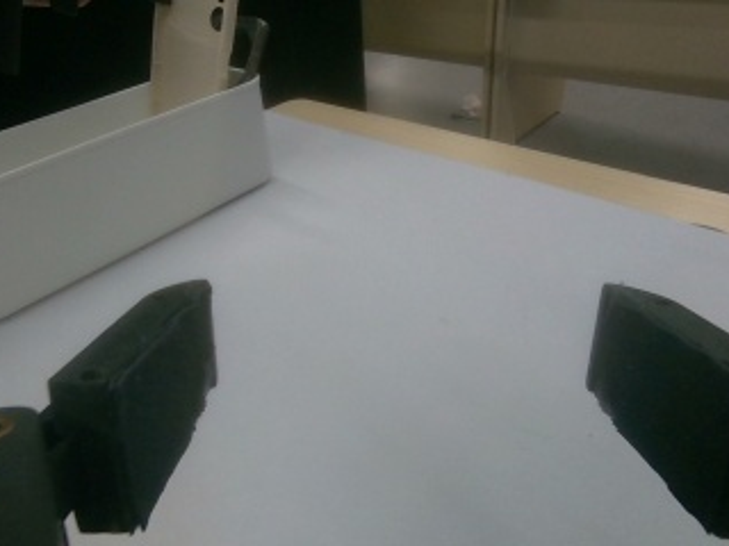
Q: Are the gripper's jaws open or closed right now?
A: Open
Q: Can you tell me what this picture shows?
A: Two dark gripper fingers reach over a white-covered table with a white, open-topped container at the left and wooden furniture in the background.
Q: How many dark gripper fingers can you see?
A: There are two dark gripper fingers.
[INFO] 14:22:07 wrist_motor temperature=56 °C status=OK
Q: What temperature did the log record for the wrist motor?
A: 56 °C
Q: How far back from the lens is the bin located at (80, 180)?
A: 33.6 cm
